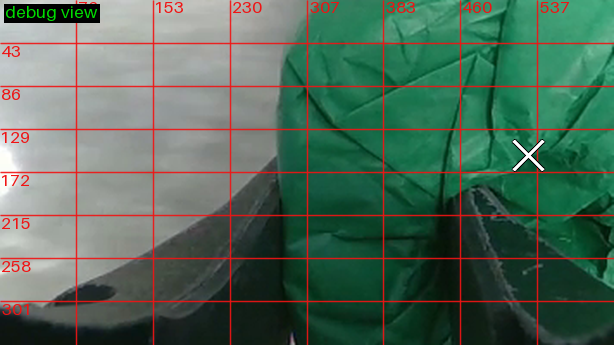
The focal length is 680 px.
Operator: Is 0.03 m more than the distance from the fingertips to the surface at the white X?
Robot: No
